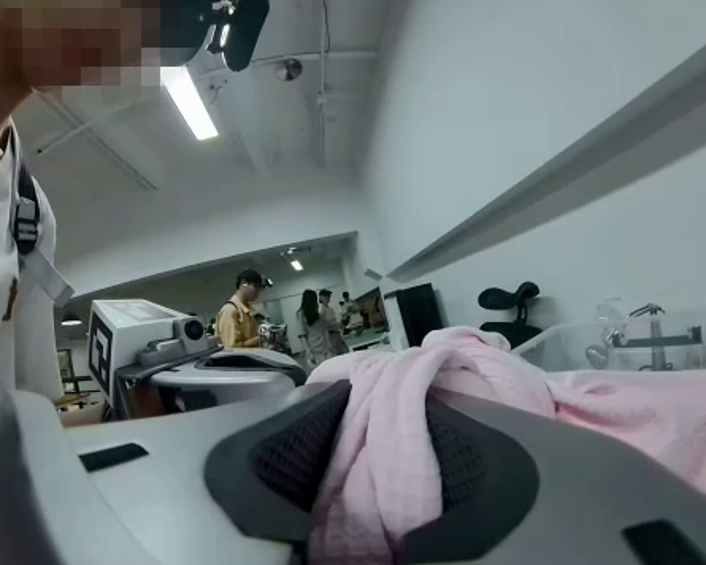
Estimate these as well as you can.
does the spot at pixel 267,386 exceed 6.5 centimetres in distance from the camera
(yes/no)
Yes

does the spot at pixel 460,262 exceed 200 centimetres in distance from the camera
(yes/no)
No

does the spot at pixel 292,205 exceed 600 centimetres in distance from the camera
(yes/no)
No

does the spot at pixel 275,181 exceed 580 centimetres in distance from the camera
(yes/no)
No

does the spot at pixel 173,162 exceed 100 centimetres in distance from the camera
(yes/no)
Yes

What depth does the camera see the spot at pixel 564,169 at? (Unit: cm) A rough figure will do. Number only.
62

